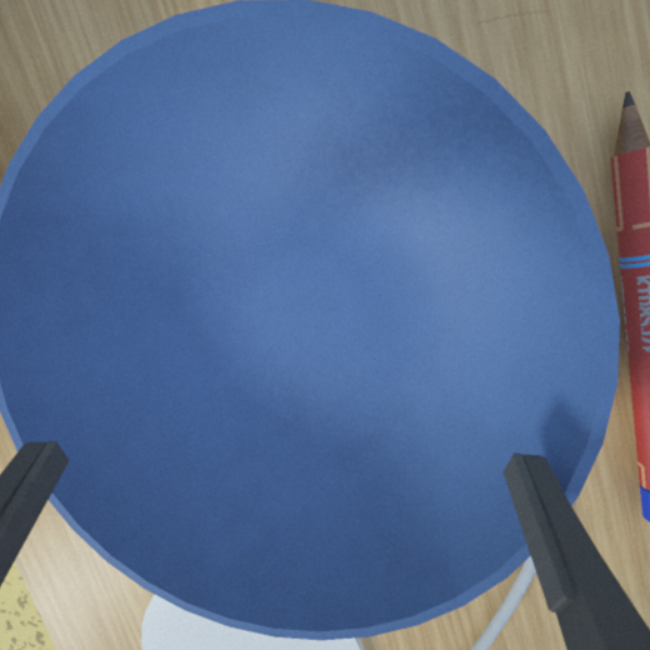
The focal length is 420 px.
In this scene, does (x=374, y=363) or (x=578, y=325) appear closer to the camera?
(x=578, y=325)

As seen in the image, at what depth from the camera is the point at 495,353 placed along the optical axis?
0.115m

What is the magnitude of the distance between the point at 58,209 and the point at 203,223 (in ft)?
0.127

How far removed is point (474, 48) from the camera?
0.115 meters

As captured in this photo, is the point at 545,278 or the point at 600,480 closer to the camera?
the point at 545,278

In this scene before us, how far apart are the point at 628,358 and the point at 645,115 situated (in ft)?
0.215

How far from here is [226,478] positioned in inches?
5.64

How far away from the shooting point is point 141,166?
11.7 centimetres

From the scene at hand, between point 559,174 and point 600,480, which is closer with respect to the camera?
point 559,174

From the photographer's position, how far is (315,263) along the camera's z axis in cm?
13.0

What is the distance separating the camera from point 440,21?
115mm

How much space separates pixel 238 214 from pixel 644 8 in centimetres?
11.9

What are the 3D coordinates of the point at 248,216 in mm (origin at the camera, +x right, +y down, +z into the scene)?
(-24, -34, 130)

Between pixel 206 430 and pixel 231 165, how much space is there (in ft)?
0.289

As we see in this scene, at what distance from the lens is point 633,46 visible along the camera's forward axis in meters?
0.109

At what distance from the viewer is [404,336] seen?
130 millimetres

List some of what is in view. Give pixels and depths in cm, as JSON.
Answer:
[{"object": "bowl", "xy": [298, 316], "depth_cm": 13.4}, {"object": "pen", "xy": [645, 311], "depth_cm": 11.2}]

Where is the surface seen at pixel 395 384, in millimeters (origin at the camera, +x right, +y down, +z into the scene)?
(23, 19, 133)
